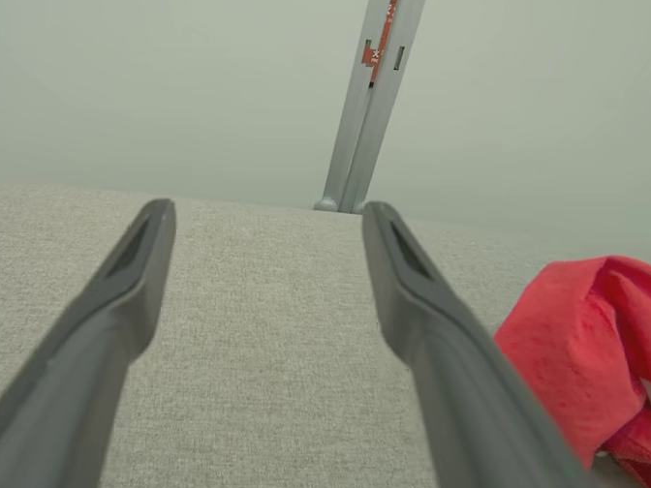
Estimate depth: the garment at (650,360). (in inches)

9.8 inches

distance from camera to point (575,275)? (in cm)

26.7 centimeters

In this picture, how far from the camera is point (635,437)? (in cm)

25.2 centimeters

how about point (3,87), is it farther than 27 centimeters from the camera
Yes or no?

yes

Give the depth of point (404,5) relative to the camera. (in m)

0.656 meters

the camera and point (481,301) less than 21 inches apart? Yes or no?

yes

